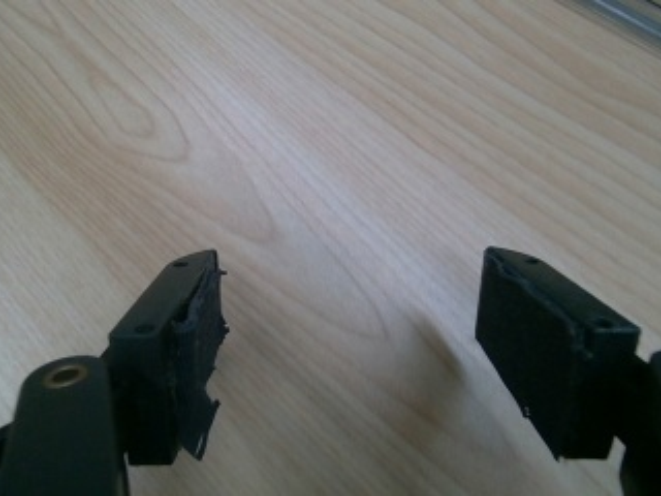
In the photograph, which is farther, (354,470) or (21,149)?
(21,149)

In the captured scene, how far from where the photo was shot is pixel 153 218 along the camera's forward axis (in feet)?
0.398

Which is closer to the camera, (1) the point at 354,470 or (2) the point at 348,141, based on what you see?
(1) the point at 354,470

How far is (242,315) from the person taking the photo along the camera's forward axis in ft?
0.374

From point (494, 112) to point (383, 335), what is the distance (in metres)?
0.088

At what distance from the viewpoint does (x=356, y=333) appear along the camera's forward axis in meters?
0.116

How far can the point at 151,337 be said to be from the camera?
62 millimetres

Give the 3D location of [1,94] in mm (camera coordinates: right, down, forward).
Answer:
(-100, -47, 131)

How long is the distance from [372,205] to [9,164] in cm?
10.4

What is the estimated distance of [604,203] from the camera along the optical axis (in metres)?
0.143

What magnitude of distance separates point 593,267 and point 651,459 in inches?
3.29

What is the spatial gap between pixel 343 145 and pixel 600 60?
107 millimetres

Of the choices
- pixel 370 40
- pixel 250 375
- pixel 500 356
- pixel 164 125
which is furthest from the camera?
pixel 370 40

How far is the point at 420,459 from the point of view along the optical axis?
4.17 inches

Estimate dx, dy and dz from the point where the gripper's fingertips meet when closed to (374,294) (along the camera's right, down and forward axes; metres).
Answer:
(0.007, 0.006, 0.008)

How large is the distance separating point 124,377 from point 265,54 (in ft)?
0.401

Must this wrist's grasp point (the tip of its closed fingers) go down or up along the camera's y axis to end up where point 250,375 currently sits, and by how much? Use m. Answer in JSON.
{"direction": "down", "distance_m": 0.024}

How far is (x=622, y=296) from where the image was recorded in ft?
0.428

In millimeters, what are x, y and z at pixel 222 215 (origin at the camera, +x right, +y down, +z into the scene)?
(-30, -9, 125)

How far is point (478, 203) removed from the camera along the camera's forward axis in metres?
0.137

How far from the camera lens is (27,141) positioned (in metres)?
0.126

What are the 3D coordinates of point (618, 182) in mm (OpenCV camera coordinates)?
(92, -21, 146)

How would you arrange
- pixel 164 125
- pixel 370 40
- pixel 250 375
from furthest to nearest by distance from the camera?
pixel 370 40, pixel 164 125, pixel 250 375

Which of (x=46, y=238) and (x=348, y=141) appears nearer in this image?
(x=46, y=238)

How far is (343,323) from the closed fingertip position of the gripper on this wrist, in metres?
0.014

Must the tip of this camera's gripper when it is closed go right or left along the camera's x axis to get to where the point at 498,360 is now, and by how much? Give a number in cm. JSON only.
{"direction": "right", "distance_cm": 2.8}

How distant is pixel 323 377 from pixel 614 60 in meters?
0.159
